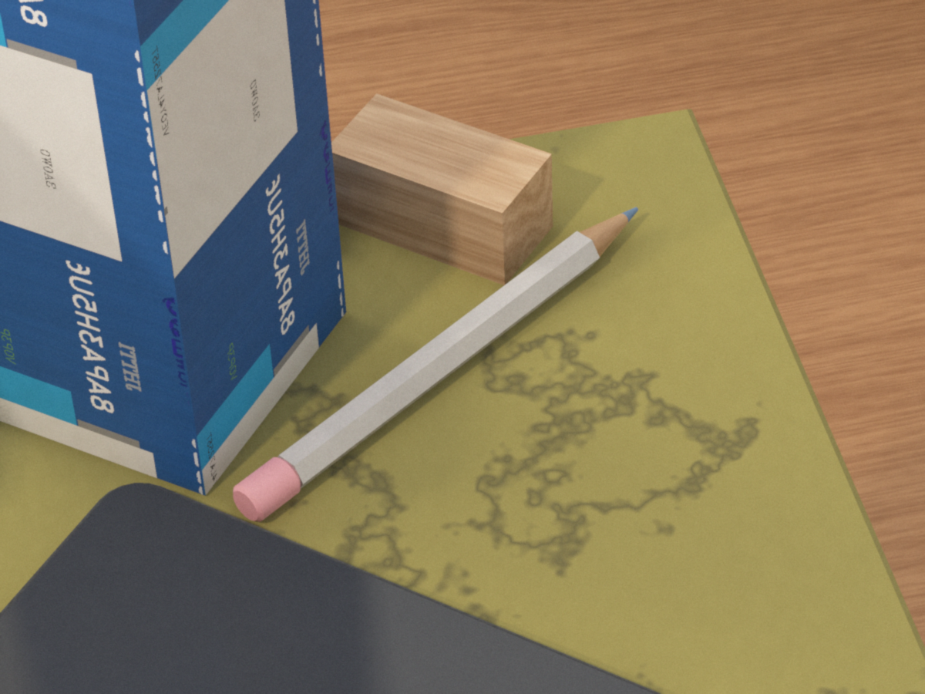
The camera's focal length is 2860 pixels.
The distance from the camera to the spot at 840,183 is 1694 mm.
Between the spot at 342,118 and the spot at 42,360, the greater distance from the camera belongs to the spot at 342,118.
The estimated depth of the pencil at 422,371 from the camera is 724 mm.
Going straight from the spot at 342,63 to the block at 442,188 covers 1054 mm.
Looking through the camera, the block at 442,188 is about 749 mm away.
Comparing the spot at 906,416 with the spot at 342,63, the object at greater depth is the spot at 342,63.
The camera is separated from the spot at 20,85 by 637 mm.
